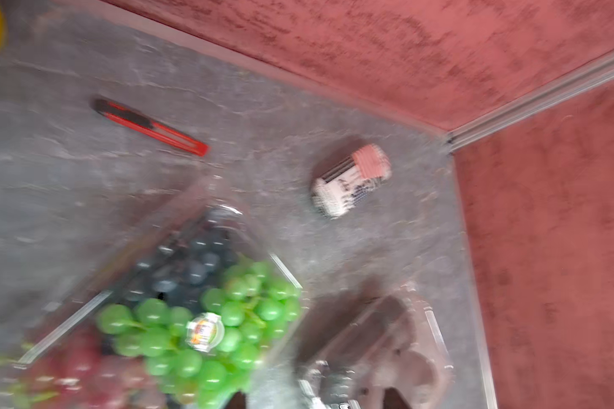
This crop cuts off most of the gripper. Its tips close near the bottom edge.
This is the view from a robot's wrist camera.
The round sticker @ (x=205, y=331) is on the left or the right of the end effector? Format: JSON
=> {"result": "left"}
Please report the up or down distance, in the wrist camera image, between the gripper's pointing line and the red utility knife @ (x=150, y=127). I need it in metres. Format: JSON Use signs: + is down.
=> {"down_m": -0.057}
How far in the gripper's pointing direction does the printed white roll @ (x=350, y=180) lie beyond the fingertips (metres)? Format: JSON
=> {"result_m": 0.328}
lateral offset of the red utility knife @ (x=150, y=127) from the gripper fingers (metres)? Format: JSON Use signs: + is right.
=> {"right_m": -0.161}
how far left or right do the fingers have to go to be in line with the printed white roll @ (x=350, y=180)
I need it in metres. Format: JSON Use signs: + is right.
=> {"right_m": 0.050}
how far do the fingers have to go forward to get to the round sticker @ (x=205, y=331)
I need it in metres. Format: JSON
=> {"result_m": 0.093}
